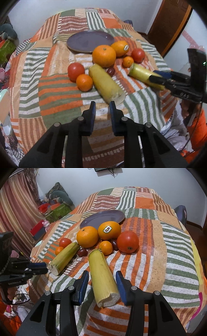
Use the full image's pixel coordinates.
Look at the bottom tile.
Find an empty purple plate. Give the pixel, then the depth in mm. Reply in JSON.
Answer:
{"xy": [103, 217], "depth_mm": 335}

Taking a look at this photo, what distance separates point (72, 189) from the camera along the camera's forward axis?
1114 mm

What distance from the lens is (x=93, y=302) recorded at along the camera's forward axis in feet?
0.358

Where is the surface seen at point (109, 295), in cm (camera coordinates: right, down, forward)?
(1.0, 4.9, 8.6)

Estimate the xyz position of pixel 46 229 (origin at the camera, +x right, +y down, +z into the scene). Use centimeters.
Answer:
(-73.7, -32.2, 86.1)

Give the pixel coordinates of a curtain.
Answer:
(15, 206)

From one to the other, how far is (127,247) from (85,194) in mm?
1550

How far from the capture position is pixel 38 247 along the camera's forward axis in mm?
380

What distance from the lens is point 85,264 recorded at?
0.587ft

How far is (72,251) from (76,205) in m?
1.665

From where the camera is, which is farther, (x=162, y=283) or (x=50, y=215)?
(x=50, y=215)

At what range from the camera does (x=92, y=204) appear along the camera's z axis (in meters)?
0.505

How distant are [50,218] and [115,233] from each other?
66.33 inches

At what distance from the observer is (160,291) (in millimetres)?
110

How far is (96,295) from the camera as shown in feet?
0.302

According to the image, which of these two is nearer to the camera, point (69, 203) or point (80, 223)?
point (80, 223)

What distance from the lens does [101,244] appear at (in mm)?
186

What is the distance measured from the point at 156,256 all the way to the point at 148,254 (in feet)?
0.072

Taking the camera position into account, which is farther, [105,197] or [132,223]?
[105,197]
